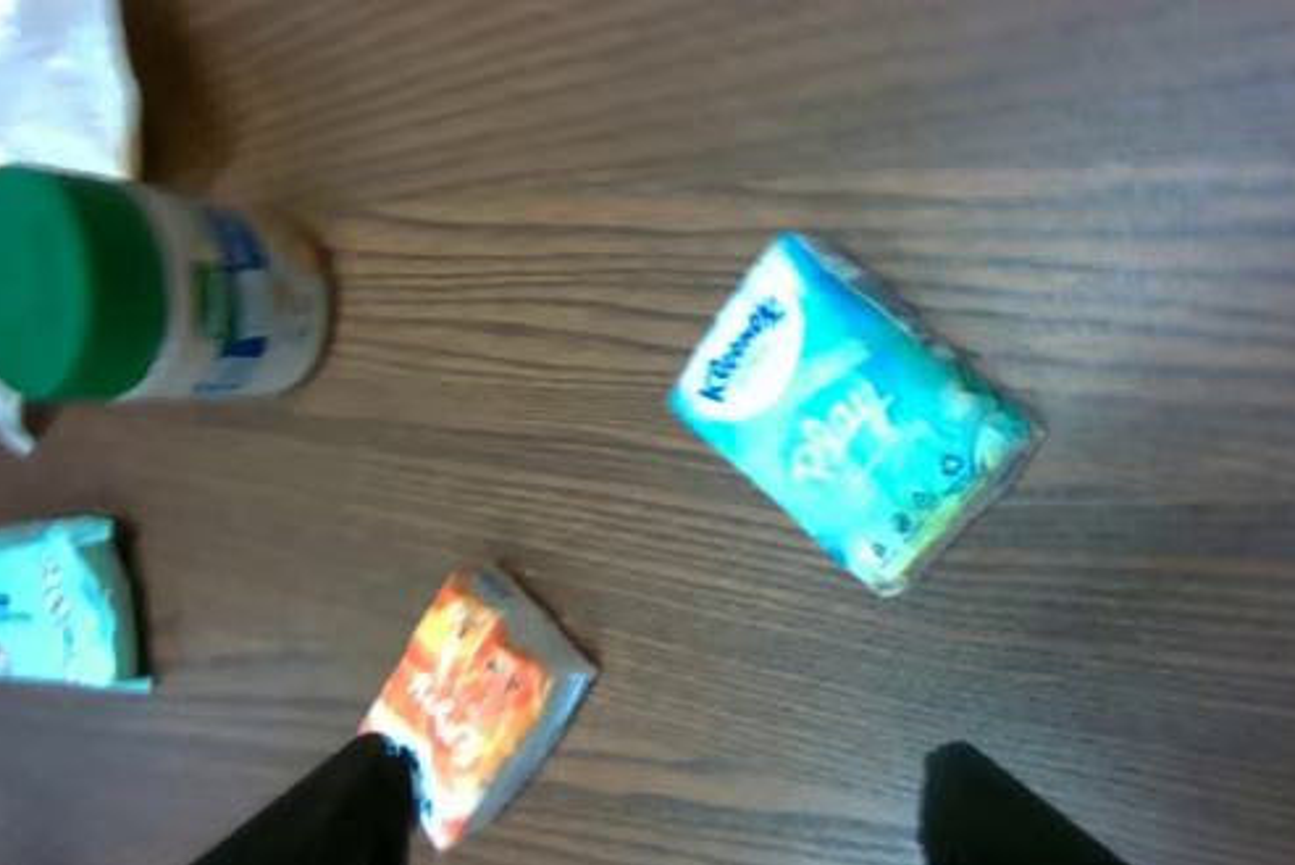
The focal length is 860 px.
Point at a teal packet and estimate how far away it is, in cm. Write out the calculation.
Location: (836, 403)
Opposite edges: (725, 305), (969, 520)
Size in the image = sqrt((969 - 725)^2 + (520 - 305)^2) = 325 px
Real size ≈ 7.5 cm
Depth = focal length * real size / size in the image = 860 * 7.5 / 325 = 19.8 cm
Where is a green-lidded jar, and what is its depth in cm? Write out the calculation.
Location: (143, 293)
Opposite edges: (143, 187), (143, 398)
Size in the image = 398 - 187 = 211 px
Real size ≈ 6.1 cm
Depth = focal length * real size / size in the image = 860 * 6.1 / 211 = 24.9 cm
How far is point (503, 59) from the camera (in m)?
0.26
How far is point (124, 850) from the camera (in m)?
0.40
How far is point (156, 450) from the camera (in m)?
0.35
